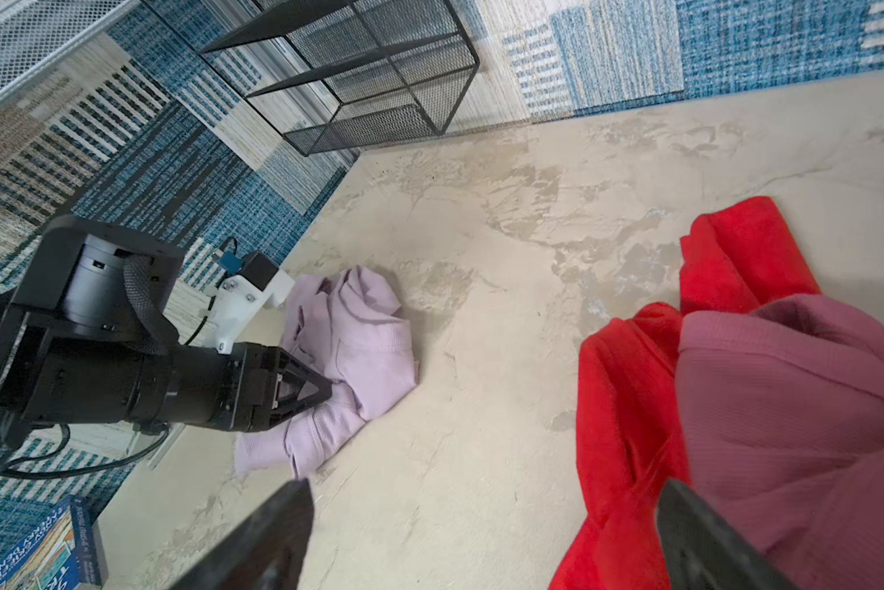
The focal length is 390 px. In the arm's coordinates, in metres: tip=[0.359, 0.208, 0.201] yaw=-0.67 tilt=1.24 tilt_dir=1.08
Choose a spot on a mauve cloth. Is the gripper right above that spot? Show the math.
Mauve cloth: pixel (803, 396)
Where the gripper would land: (593, 567)
Error right in the image ≈ 0.092 m
Error up in the image ≈ 0.041 m
Image right, in the arm's axes = (cos(yaw), sin(yaw)) = (cos(-0.67), sin(-0.67)) = (0.784, -0.621)
Image up, in the arm's axes = (-sin(yaw), cos(yaw)) = (0.621, 0.784)
Move = error right * image right + error up * image up = 0.092 * (0.784, -0.621) + 0.041 * (0.621, 0.784) = (0.098, -0.025) m
Goal = tip + move = (0.359, 0.208) + (0.098, -0.025) = (0.457, 0.183) m
Distance to move = sqrt(0.098^2 + (-0.025)^2) = 0.101 m
Lined up (within 0.02 m)? 0.101 >= 0.02, so no
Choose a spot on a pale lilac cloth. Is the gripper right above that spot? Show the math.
Pale lilac cloth: pixel (346, 336)
Where the gripper would land: (593, 567)
Error right in the image ≈ -0.233 m
Error up in the image ≈ 0.209 m
Image right, in the arm's axes = (cos(yaw), sin(yaw)) = (cos(-0.67), sin(-0.67)) = (0.784, -0.621)
Image up, in the arm's axes = (-sin(yaw), cos(yaw)) = (0.621, 0.784)
Move = error right * image right + error up * image up = -0.233 * (0.784, -0.621) + 0.209 * (0.621, 0.784) = (-0.053, 0.309) m
Goal = tip + move = (0.359, 0.208) + (-0.053, 0.309) = (0.306, 0.517) m
Distance to move = sqrt((-0.053)^2 + 0.309^2) = 0.314 m
Lined up (within 0.02 m)? 0.314 >= 0.02, so no
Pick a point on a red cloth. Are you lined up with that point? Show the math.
Red cloth: pixel (745, 267)
Where the gripper would land: (593, 567)
Error right in the image ≈ 0.121 m
Error up in the image ≈ 0.162 m
Image right, in the arm's axes = (cos(yaw), sin(yaw)) = (cos(-0.67), sin(-0.67)) = (0.784, -0.621)
Image up, in the arm's axes = (-sin(yaw), cos(yaw)) = (0.621, 0.784)
Move = error right * image right + error up * image up = 0.121 * (0.784, -0.621) + 0.162 * (0.621, 0.784) = (0.195, 0.052) m
Goal = tip + move = (0.359, 0.208) + (0.195, 0.052) = (0.554, 0.260) m
Distance to move = sqrt(0.195^2 + 0.052^2) = 0.202 m
Lined up (within 0.02 m)? 0.202 >= 0.02, so no
